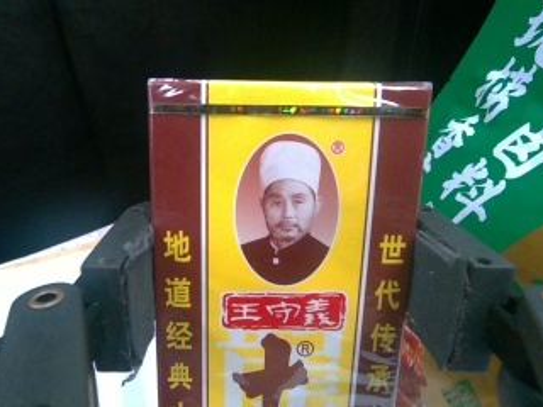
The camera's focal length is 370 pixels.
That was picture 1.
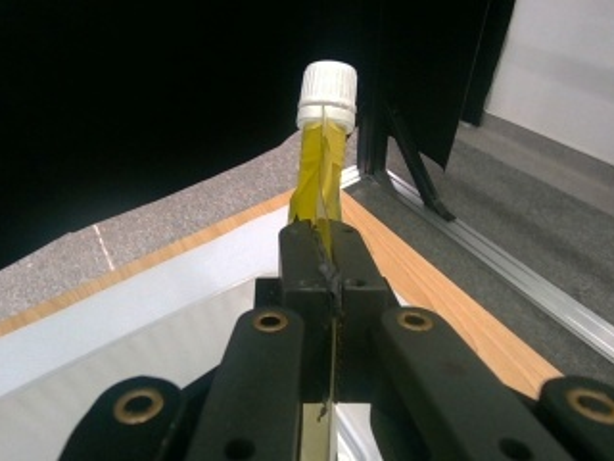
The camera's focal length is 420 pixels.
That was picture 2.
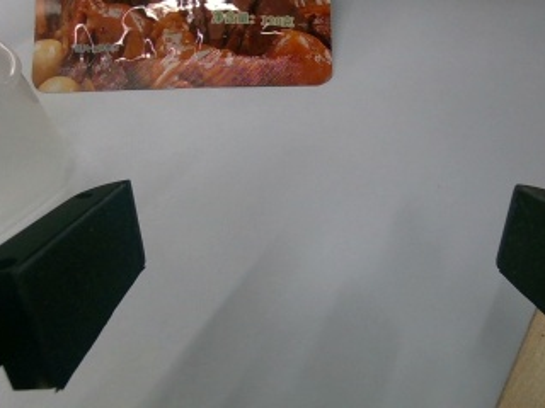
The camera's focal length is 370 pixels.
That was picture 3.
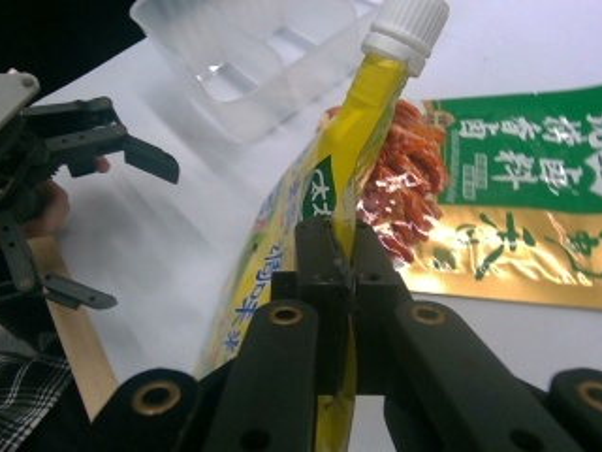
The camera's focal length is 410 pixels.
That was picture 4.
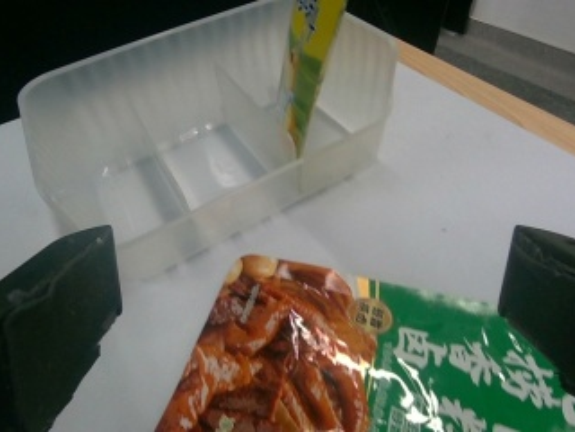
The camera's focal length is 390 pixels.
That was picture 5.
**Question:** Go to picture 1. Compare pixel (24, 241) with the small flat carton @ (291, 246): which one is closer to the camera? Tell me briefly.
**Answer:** the small flat carton @ (291, 246)

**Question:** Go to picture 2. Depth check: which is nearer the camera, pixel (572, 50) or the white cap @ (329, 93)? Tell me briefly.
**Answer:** the white cap @ (329, 93)

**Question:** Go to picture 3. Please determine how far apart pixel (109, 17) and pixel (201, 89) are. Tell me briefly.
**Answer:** approx 67mm

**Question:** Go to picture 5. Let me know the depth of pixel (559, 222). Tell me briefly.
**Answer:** Roughly 269mm from the viewpoint.

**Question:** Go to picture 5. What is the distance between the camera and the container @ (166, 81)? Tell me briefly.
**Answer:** It's 316mm away.

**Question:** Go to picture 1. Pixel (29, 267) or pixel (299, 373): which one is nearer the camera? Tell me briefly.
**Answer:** Pixel (299, 373), by the look of it.

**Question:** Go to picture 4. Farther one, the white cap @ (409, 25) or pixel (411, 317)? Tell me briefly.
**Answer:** I think the white cap @ (409, 25).

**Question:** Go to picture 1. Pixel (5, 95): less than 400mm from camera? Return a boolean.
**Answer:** false

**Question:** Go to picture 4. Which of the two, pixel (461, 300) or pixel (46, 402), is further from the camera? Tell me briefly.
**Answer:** Pixel (46, 402) is further away.

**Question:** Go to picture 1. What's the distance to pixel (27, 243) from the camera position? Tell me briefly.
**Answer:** The depth is 1094mm.

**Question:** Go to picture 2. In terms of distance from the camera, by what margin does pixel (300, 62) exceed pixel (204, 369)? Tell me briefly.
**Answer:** 1018mm, approximately.

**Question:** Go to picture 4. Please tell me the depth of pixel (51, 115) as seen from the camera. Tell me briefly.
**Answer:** It's roughly 252mm from the lens.

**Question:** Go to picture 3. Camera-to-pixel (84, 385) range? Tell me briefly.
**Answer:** It's 124mm away.

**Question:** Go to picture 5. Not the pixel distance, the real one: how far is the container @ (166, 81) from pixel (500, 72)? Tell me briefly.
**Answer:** Best guess: 1569mm.

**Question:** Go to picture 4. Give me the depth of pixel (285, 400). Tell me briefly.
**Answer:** Around 52mm.

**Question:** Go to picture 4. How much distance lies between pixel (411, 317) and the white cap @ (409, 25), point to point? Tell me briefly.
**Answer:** ~71mm

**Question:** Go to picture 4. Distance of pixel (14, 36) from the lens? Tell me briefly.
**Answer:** I'd estimate 1044mm.

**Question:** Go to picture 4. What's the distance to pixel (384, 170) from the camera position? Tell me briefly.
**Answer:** That's 288mm.

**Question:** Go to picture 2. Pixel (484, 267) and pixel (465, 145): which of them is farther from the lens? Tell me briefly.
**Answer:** Pixel (465, 145) is further.

